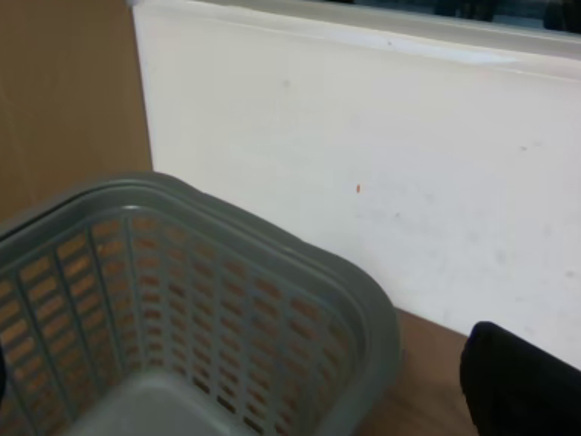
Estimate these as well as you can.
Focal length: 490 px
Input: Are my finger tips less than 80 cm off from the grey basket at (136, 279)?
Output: Yes
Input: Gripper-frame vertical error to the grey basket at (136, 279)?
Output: 23.1 cm down
